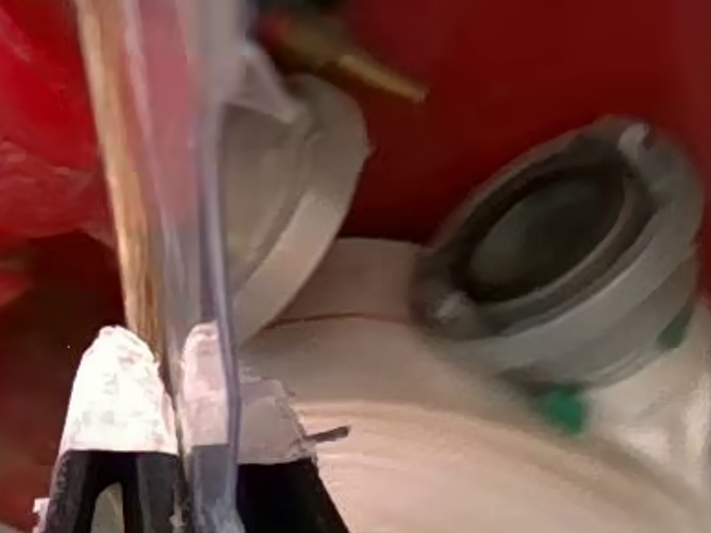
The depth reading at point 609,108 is 49 centimetres.
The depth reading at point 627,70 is 48 centimetres.
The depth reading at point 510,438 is 47 centimetres.
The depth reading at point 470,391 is 47 centimetres.
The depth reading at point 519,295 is 46 centimetres.
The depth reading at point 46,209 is 38 centimetres.
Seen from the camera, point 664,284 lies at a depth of 44 centimetres.
